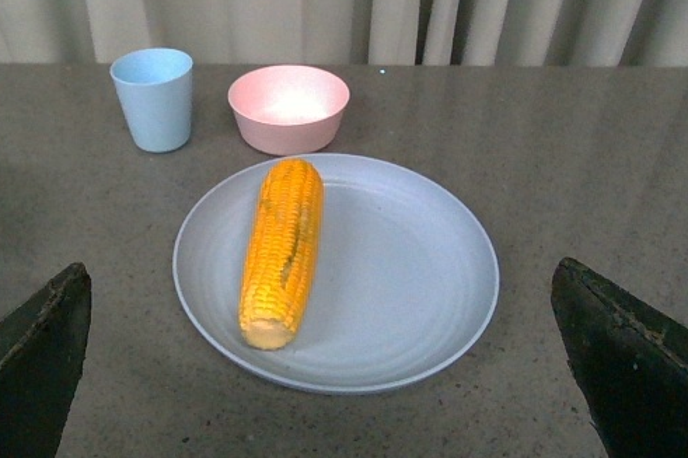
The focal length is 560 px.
the corn width across (inches) ... 1.8
